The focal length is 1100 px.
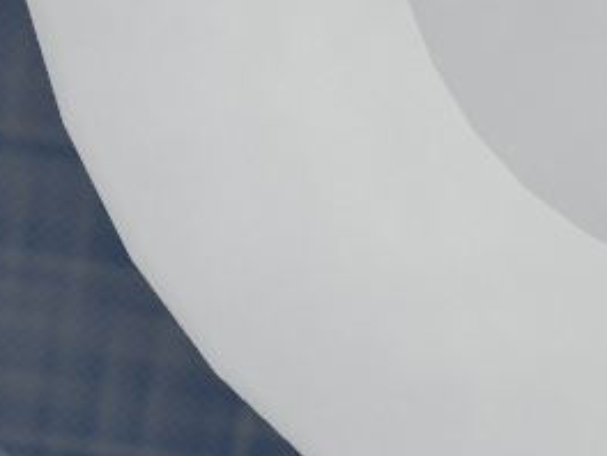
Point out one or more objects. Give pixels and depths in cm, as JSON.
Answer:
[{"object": "plate", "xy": [543, 90], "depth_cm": 18.0}]

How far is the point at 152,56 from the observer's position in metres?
0.161

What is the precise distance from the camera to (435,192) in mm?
180

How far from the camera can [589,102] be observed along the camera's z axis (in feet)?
0.593

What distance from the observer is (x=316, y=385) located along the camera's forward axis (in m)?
0.174
